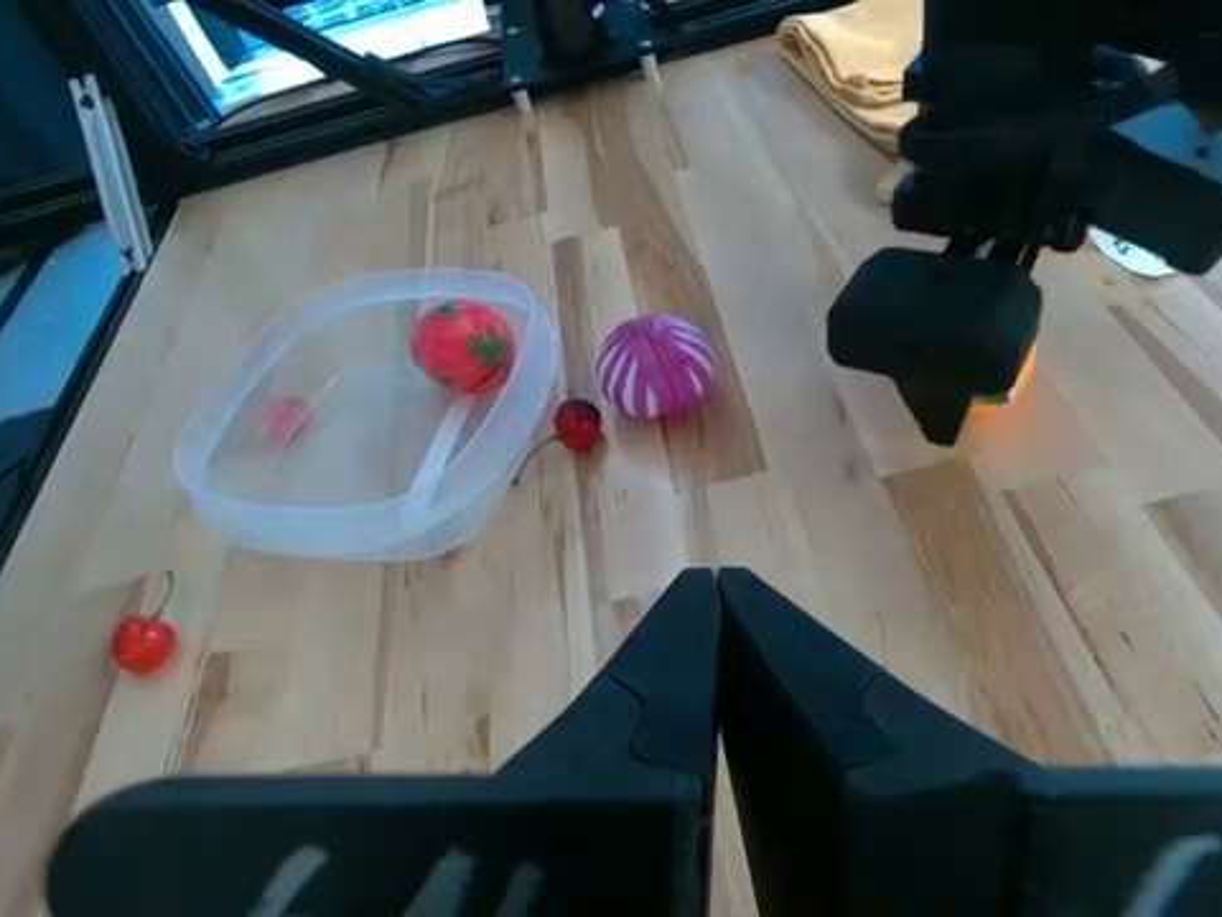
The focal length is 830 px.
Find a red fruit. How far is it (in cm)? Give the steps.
Pixel: (462, 345)
Opposite edges: (462, 301), (462, 393)
Span in the image = 393 - 301 = 92 px
Actual span ≈ 4.8 cm
Distance = focal length * actual span / span in the image = 830 * 4.8 / 92 = 43.3 cm
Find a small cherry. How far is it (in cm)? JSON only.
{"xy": [146, 635], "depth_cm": 36.4}
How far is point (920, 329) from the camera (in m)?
0.278
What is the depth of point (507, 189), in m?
0.597
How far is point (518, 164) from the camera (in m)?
0.618
